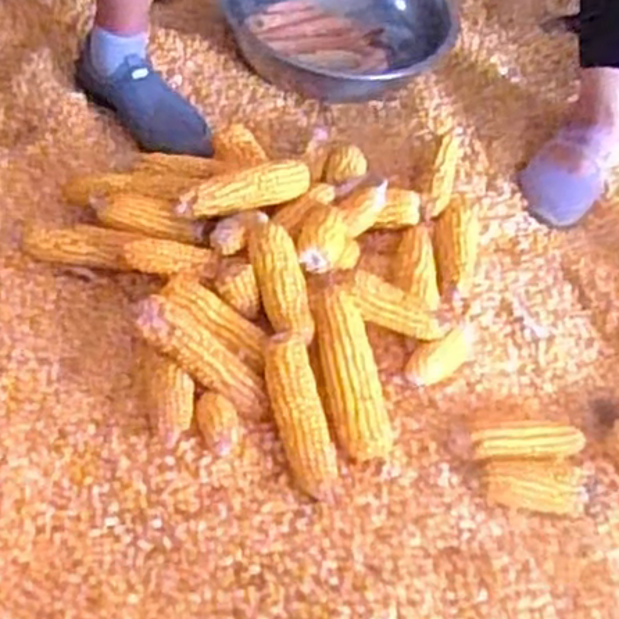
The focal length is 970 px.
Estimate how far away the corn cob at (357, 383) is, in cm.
94.5
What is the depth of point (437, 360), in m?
0.980
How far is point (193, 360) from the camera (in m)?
0.918
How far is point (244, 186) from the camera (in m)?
1.084
